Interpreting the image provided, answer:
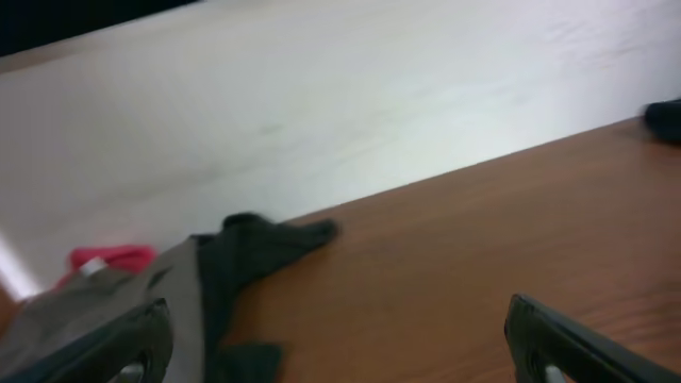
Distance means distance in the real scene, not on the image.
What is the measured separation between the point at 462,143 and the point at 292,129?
1.028ft

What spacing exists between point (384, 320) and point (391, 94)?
383mm

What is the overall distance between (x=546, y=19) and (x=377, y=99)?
0.32 m

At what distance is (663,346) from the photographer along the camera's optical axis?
0.860ft

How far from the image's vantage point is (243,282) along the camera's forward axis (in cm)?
47.6

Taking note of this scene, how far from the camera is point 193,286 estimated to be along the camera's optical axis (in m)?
0.38

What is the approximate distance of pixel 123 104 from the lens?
0.54m

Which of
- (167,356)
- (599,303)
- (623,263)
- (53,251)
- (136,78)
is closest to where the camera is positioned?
(167,356)

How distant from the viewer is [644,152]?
0.53 meters

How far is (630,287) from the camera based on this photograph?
0.32 meters

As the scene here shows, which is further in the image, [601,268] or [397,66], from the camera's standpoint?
[397,66]

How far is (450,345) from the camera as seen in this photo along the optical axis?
31.2 cm

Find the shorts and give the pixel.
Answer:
(95,309)

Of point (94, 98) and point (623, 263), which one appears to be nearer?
point (623, 263)

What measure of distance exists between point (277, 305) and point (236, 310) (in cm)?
5.7

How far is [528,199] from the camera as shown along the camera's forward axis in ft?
1.64

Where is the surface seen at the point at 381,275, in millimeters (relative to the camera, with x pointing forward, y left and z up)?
(429, -49, -103)

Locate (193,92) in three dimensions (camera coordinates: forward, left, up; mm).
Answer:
(551, 238, 160)
